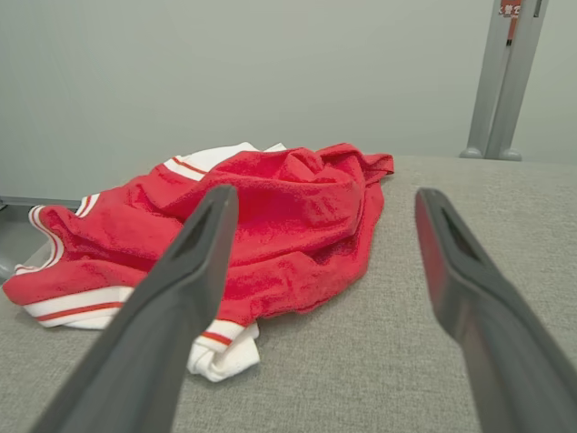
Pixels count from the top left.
depth order point [129, 185] vs point [482, 359] - farther = point [129, 185]
point [502, 320] camera range (cm) = 7.0
point [471, 164] z distance from camera (cm) = 44.2
depth reading for point [571, 65] (cm) = 65.7
point [287, 207] camera distance (cm) = 30.2
point [571, 65] ↔ point [383, 58] distance (cm) = 29.5
